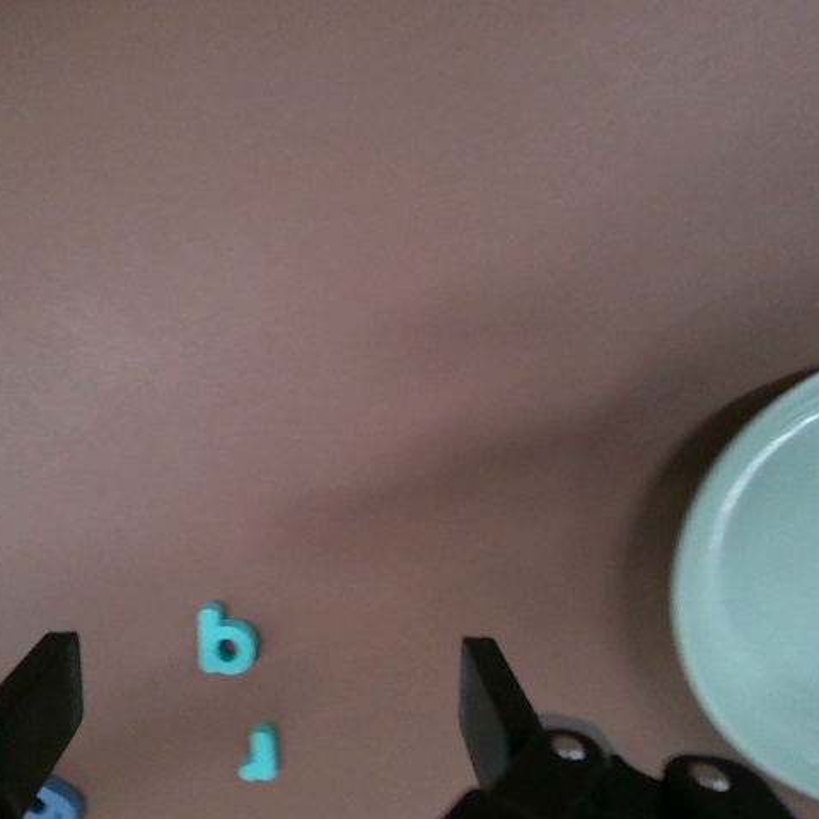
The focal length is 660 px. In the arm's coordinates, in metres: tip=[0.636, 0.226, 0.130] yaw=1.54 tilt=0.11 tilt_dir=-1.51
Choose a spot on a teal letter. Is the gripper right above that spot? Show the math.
Teal letter: pixel (226, 640)
Spot straight below the gripper: (323, 509)
Error right in the image ≈ -0.047 m
Error up in the image ≈ -0.064 m
Image right, in the arm's axes = (cos(yaw), sin(yaw)) = (cos(1.54), sin(1.54)) = (0.031, 1.000)
Image up, in the arm's axes = (-sin(yaw), cos(yaw)) = (-1.000, 0.031)
Move = error right * image right + error up * image up = -0.047 * (0.031, 1.000) + (-0.064) * (-1.000, 0.031) = (0.063, -0.049) m
New position = tip + move = (0.636, 0.226) + (0.063, -0.049) = (0.699, 0.177) m
Distance to move = sqrt(0.063^2 + (-0.049)^2) = 0.080 m
Lined up (within 0.02 m)? 0.080 >= 0.02, so no
